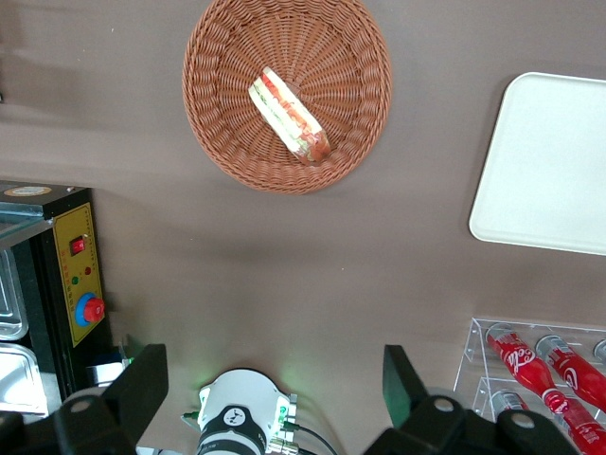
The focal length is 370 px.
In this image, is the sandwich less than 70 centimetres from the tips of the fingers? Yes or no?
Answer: yes
